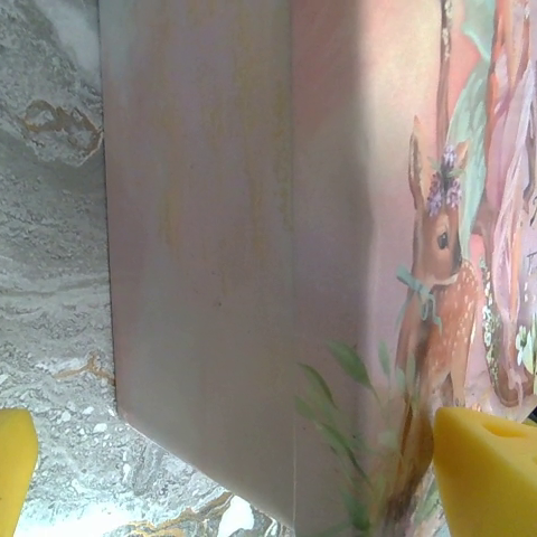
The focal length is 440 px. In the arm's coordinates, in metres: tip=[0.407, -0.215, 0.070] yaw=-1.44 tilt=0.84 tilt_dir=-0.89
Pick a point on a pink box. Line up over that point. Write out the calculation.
Pink box: pixel (342, 189)
Going straight down, the gripper lands at: (228, 434)
Error right in the picture: about -0.001 m
Error up in the picture: about 0.049 m
Picture right, in the arm's axes = (cos(yaw), sin(yaw)) = (cos(-1.44), sin(-1.44)) = (0.130, -0.991)
Picture up, in the arm's axes = (-sin(yaw), cos(yaw)) = (0.991, 0.130)
Move = error right * picture right + error up * picture up = -0.001 * (0.130, -0.991) + 0.049 * (0.991, 0.130) = (0.048, 0.007) m
Target = tip + move = (0.407, -0.215) + (0.048, 0.007) = (0.455, -0.208) m
Distance to move = sqrt(0.048^2 + 0.007^2) = 0.049 m
Lined up already (within 0.02 m)? 0.049 >= 0.02, so no
